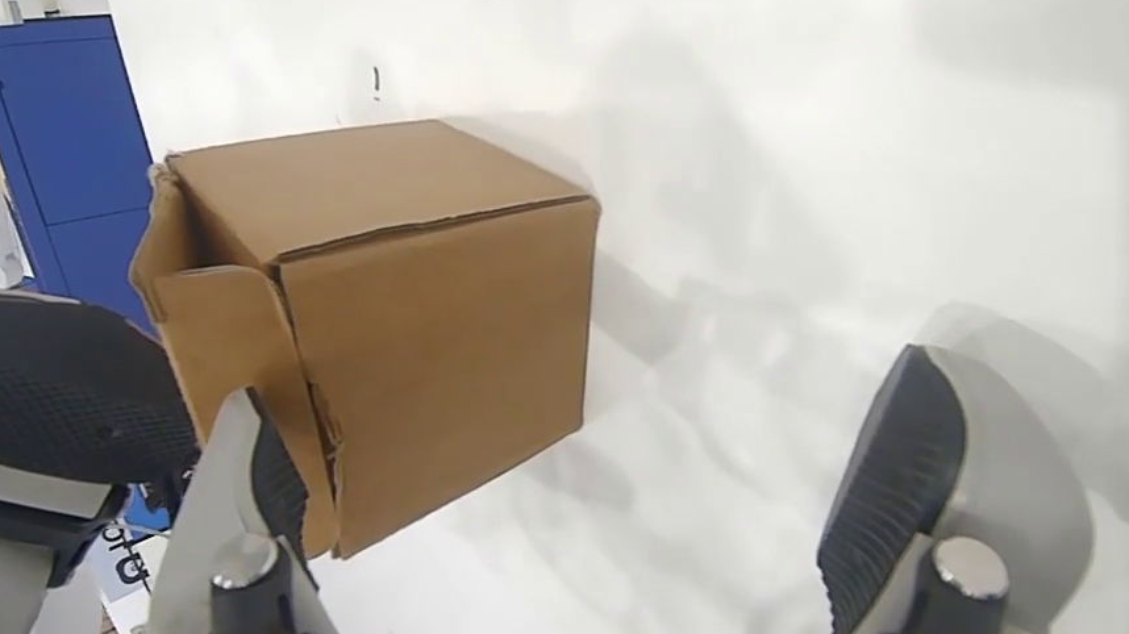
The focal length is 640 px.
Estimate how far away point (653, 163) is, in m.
0.148
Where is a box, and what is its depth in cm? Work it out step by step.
Position in the image: (413, 305)
Opposite edges: (183, 391), (598, 209)
Span in pixels = √((598 - 183)² + (391 - 209)²) = 453 px
Physical span ≈ 10.1 cm
Distance from the camera = focal length · physical span / span in pixels = 640 · 10.1 / 453 = 14.3 cm
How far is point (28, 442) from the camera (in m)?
0.121
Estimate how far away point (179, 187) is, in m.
0.143
